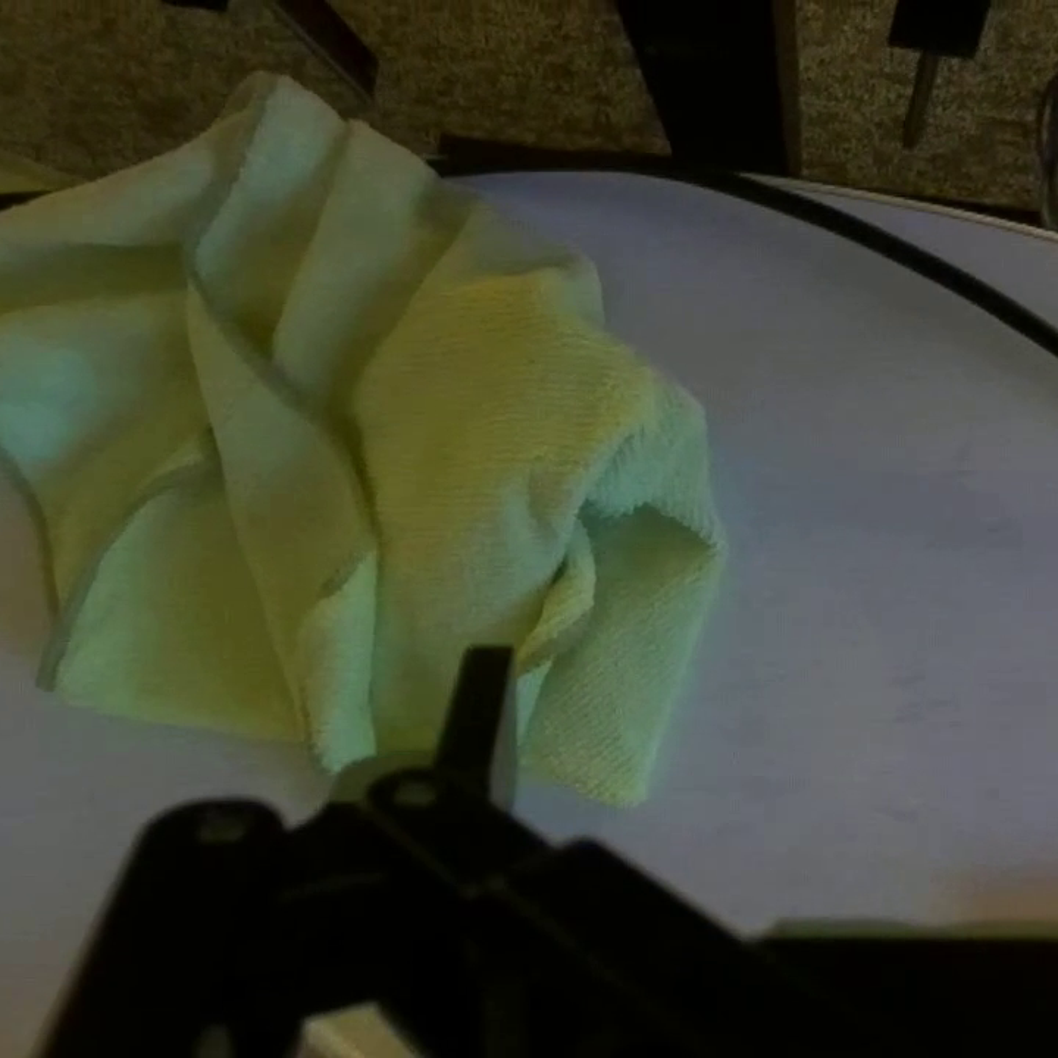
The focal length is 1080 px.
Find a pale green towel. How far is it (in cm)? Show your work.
Pixel: (309, 398)
Edge pixels: (240, 732), (388, 142)
Span in the image = sqrt((388 - 240)^2 + (732 - 142)^2) = 608 px
Physical span ≈ 19.0 cm
Distance from the camera = focal length * physical span / span in the image = 1080 * 19.0 / 608 = 33.8 cm
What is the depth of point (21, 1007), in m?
0.372
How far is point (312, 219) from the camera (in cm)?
32.3
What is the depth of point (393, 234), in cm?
31.6
